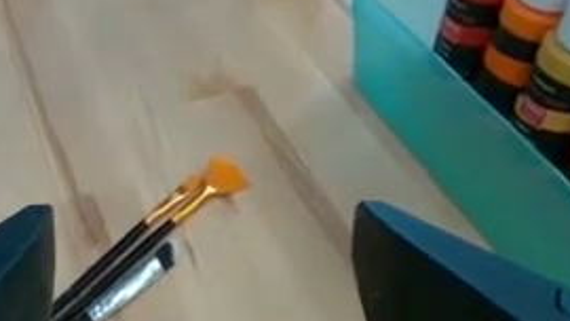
Question: Which of the two, the spot at 163,7 or the spot at 431,267, is further from the camera? Answer in a sentence.
Answer: Measured from the camera, the farther of the spot at 163,7 and the spot at 431,267 is the spot at 163,7.

Question: What's the camera's distance to the spot at 476,11? Answer in a sentence.
Answer: Relative to the camera, the spot at 476,11 sits at a depth of 371 millimetres.

Question: depth from camera for the spot at 397,91
Answer in a sentence.
Answer: From where the picture was taken, the spot at 397,91 is about 372 millimetres away.

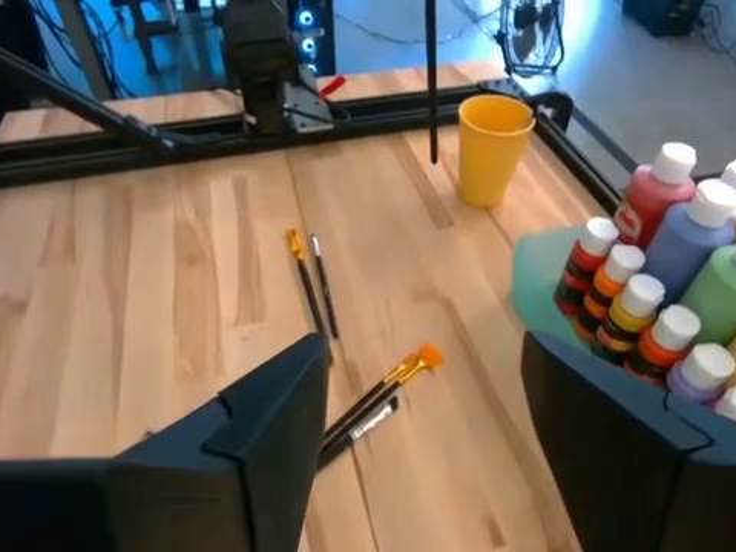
Question: Which of the two, the spot at 577,49 or the spot at 525,511, is further from the camera? Answer in a sentence.
Answer: Measured from the camera, the farther of the spot at 577,49 and the spot at 525,511 is the spot at 577,49.

Question: What's the camera's distance to the spot at 557,351? Answer in a sentence.
Answer: Relative to the camera, the spot at 557,351 sits at a depth of 92 millimetres.

Question: depth from camera for the spot at 215,305
Answer in a sentence.
Answer: From where the picture was taken, the spot at 215,305 is about 488 millimetres away.

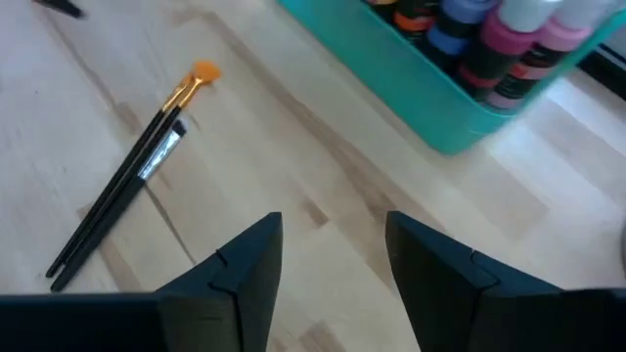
Question: Which of the two, the spot at 475,126 or the spot at 125,138, is further from the camera? Answer in a sentence.
Answer: Measured from the camera, the farther of the spot at 475,126 and the spot at 125,138 is the spot at 125,138.

Question: What's the camera's distance to the spot at 244,265? Answer in a sentence.
Answer: Relative to the camera, the spot at 244,265 sits at a depth of 68 millimetres.

Question: depth from camera for the spot at 243,19
Answer in a sentence.
Answer: From where the picture was taken, the spot at 243,19 is about 293 millimetres away.

